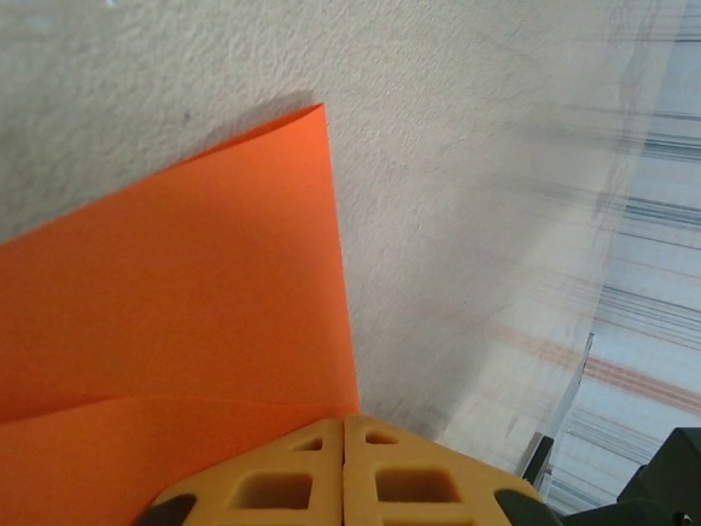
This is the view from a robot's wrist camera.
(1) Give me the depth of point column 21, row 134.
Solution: 4 cm from the camera.
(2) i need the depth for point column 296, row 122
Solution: Around 6 cm.
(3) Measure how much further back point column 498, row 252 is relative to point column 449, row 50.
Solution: My estimate is 7 cm.
